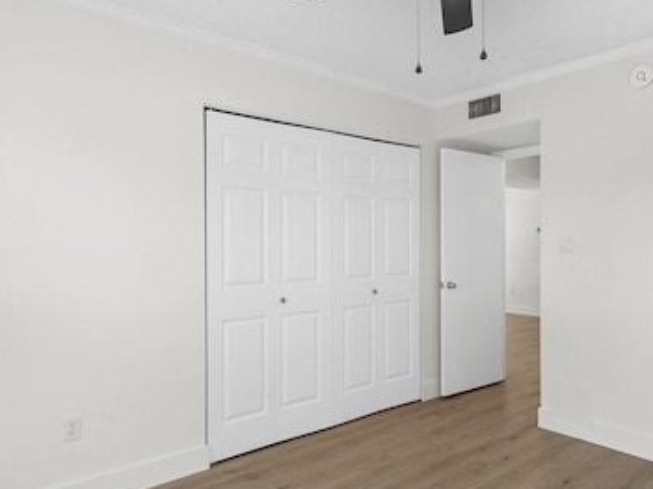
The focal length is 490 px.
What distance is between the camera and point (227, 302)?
304cm

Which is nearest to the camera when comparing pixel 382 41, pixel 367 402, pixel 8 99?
pixel 8 99

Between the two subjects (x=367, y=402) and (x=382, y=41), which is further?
(x=367, y=402)

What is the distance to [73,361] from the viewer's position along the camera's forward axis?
2566 mm

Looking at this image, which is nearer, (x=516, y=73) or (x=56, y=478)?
(x=56, y=478)

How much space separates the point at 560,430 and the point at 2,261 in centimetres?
330

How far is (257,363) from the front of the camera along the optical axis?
3.13 meters

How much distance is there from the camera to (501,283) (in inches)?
168

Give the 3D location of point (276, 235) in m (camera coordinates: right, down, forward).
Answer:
(-0.29, -0.05, 3.21)

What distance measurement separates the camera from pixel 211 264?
2.98 meters

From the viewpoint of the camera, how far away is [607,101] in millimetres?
2931

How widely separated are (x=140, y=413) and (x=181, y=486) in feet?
1.46

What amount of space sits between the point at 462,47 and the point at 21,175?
7.94ft

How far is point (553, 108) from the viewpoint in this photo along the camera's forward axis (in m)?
3.23

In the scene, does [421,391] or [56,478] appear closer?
[56,478]

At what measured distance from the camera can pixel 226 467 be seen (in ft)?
9.55

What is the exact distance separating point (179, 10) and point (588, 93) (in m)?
2.48

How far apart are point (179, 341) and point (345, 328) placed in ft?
3.78

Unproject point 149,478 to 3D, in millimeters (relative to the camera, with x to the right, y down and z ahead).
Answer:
(-908, 1246, 2734)

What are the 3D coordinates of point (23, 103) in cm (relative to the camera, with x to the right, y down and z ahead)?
(-136, -64, 248)

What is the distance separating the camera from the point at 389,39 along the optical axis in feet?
9.47

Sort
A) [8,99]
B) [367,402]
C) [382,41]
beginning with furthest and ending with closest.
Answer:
[367,402]
[382,41]
[8,99]

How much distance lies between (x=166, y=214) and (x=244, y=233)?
0.47m
